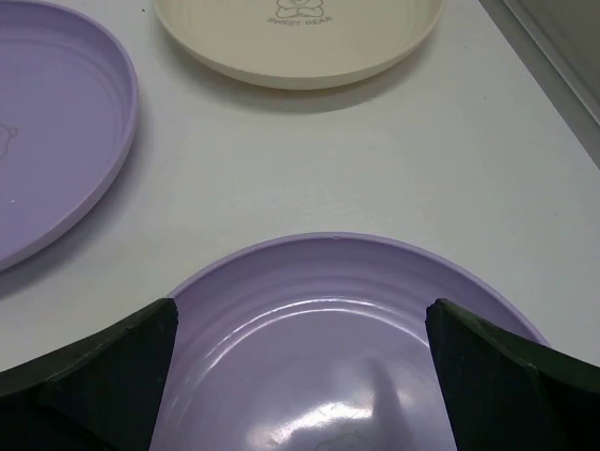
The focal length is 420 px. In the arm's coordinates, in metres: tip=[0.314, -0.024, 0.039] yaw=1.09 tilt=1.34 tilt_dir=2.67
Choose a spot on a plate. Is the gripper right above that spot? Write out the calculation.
Plate: pixel (48, 82)
Where the gripper would land: (304, 343)
Error right in the image ≈ -0.163 m
Error up in the image ≈ 0.169 m
Image right, in the arm's axes = (cos(yaw), sin(yaw)) = (cos(1.09), sin(1.09)) = (0.462, 0.887)
Image up, in the arm's axes = (-sin(yaw), cos(yaw)) = (-0.887, 0.462)
Move = error right · image right + error up · image up = -0.163 · (0.462, 0.887) + 0.169 · (-0.887, 0.462) = (-0.225, -0.067) m
New position = tip + move = (0.314, -0.024) + (-0.225, -0.067) = (0.089, -0.091) m
Length of the move = √((-0.225)² + (-0.067)²) = 0.235 m
Lined up (within 0.02 m)? 0.235 ≥ 0.02, so no
